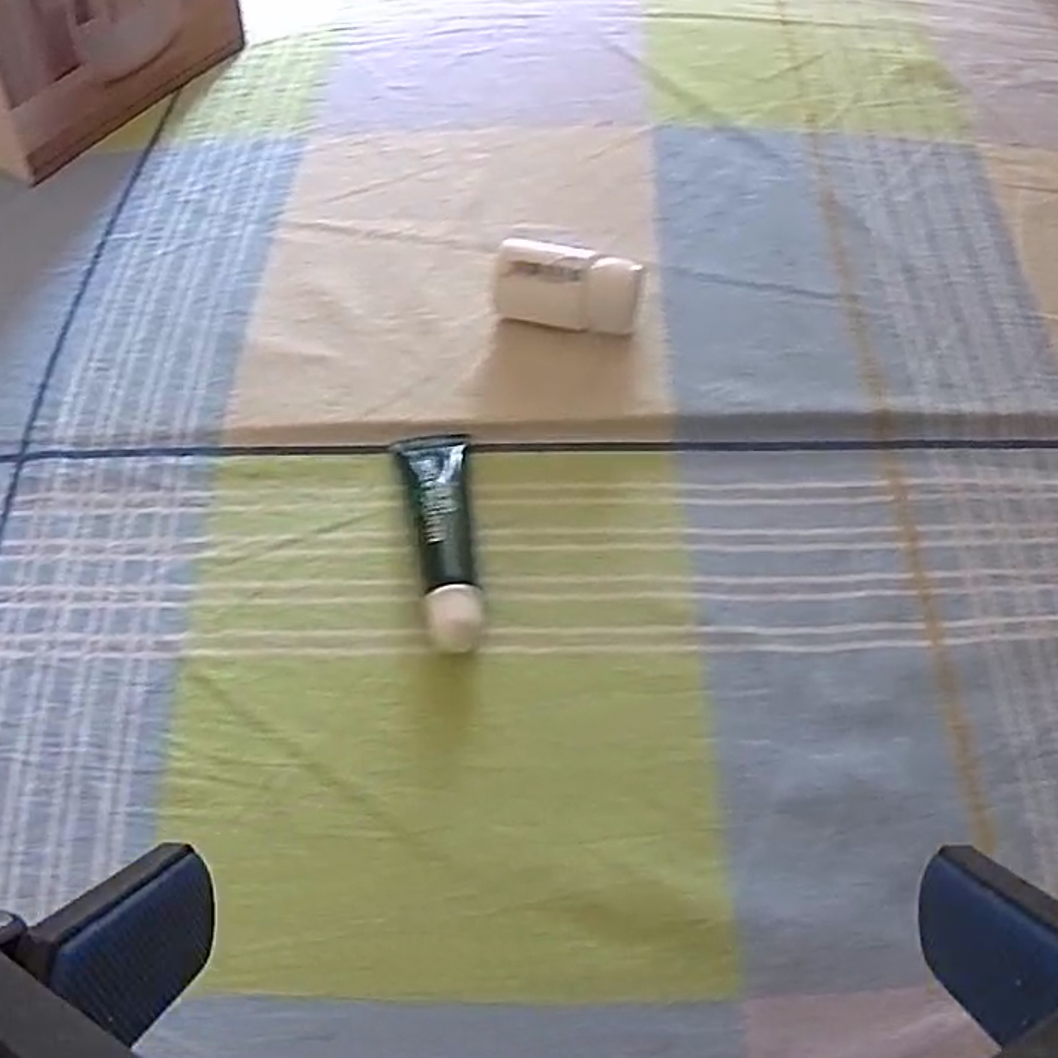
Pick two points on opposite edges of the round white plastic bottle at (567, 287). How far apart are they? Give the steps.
Real size: about 4.9 cm
Edge pixels: (492, 274), (642, 301)
Apparent size = sqrt((642 - 492)^2 + (301 - 274)^2) = 152 px
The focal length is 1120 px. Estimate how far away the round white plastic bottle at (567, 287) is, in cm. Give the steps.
Distance from the camera = focal length * real size / apparent size = 1120 * 4.9 / 152 = 36.1 cm
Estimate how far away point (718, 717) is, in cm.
29.4
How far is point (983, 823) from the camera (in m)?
0.276
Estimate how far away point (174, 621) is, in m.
0.307
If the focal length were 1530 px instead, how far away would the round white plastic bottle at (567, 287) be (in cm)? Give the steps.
Distance from the camera = focal length * real size / apparent size = 1530 * 4.9 / 152 = 49.3 cm
